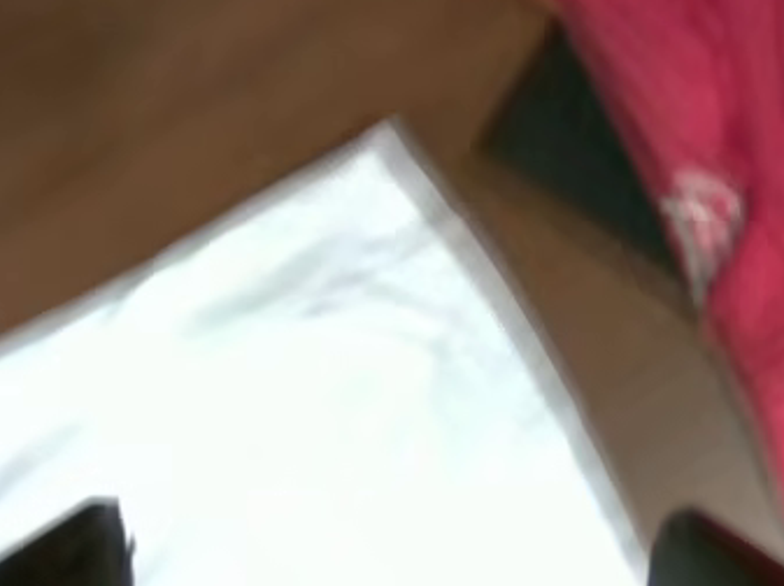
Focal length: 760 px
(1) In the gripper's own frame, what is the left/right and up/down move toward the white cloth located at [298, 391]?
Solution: Left 3.5 centimetres; down 9.2 centimetres.
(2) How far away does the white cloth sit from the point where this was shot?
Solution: 28.7 centimetres.
